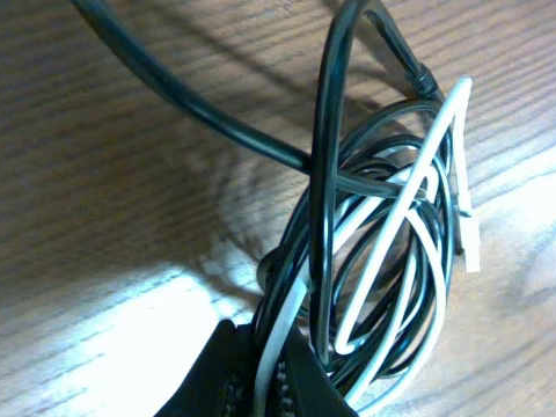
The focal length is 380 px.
[request] what's the real distance the spot at 75,80 to the spot at 17,154
Measure in inches. A rough figure will do.
[reply] 1
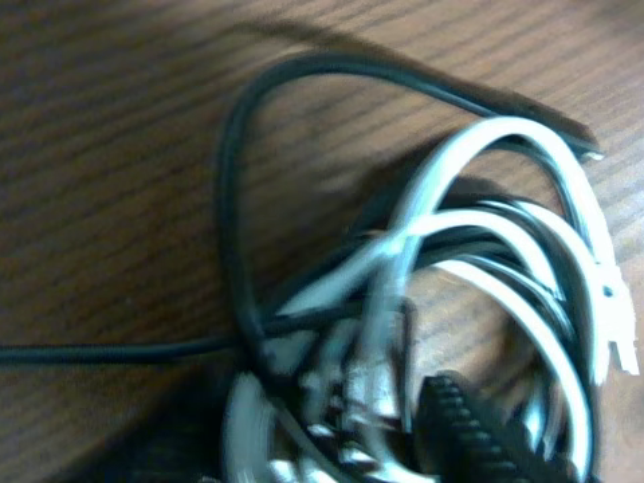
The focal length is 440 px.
[request] what's the real distance the spot at 168,285 to the spot at 483,368
Measure in inches. A rough figure will do.
[reply] 3
